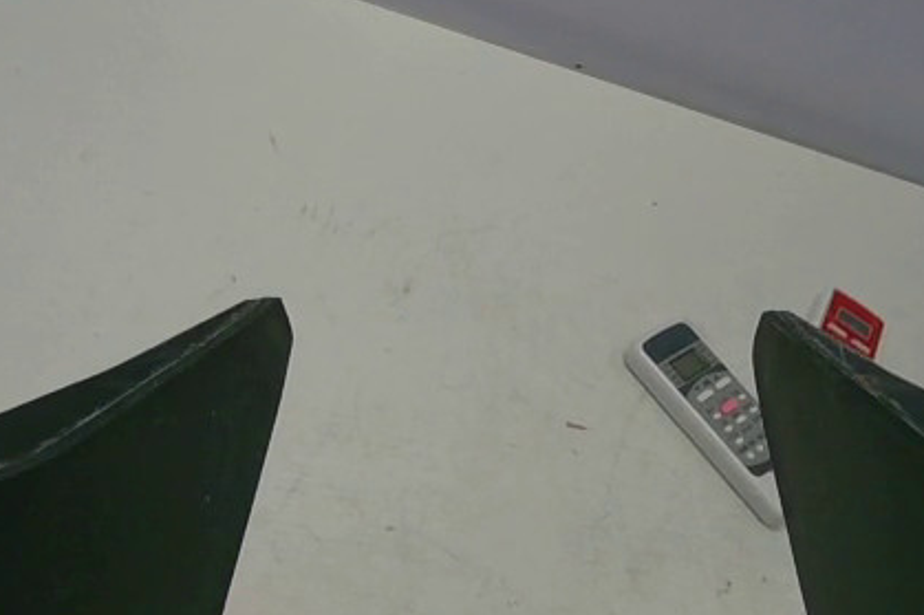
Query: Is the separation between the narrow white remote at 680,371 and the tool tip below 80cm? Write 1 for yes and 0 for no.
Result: 1
